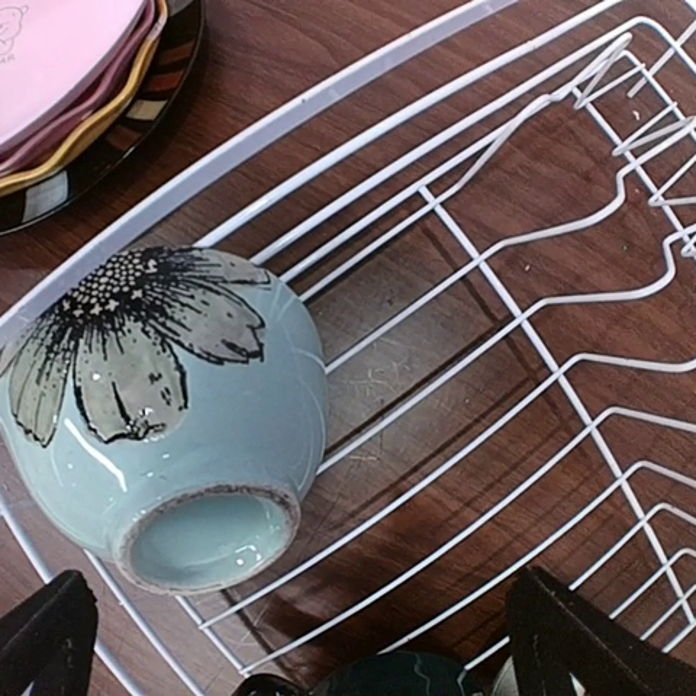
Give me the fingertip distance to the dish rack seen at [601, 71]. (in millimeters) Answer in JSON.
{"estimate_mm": 313}
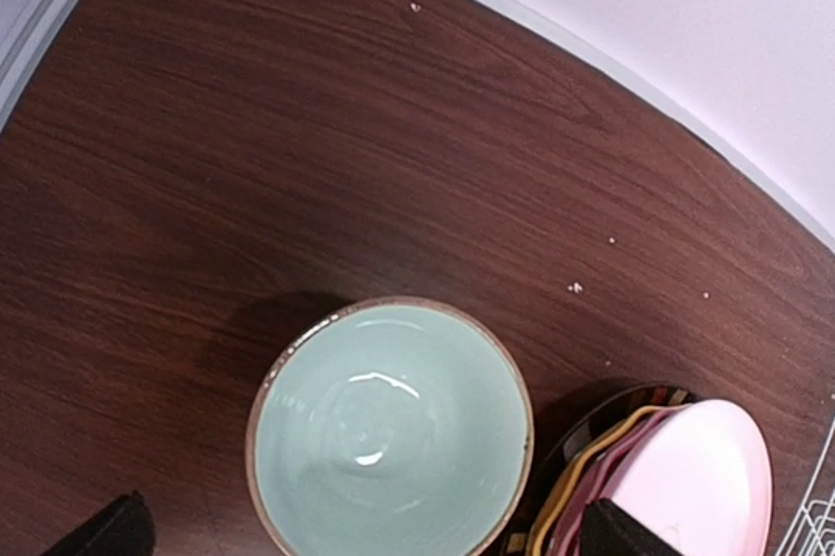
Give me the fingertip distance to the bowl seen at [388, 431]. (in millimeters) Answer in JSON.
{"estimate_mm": 128}
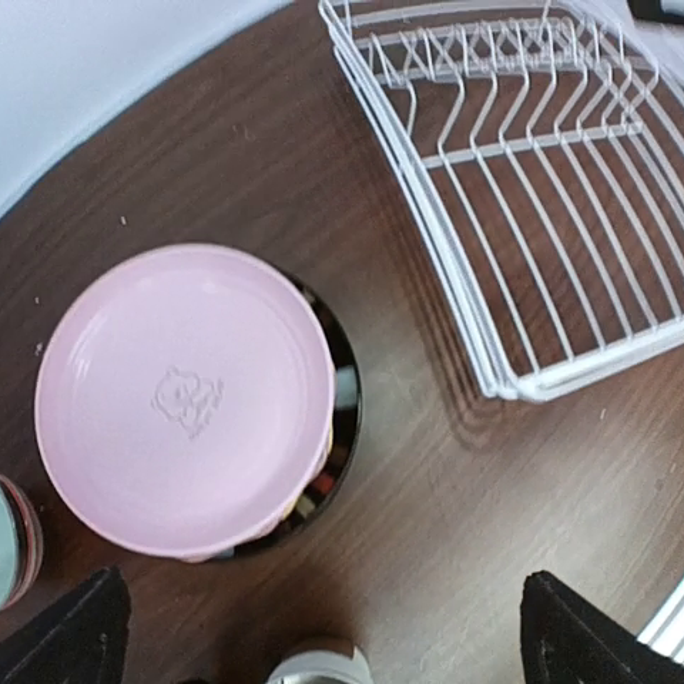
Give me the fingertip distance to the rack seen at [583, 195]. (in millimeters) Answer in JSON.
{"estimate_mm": 422}
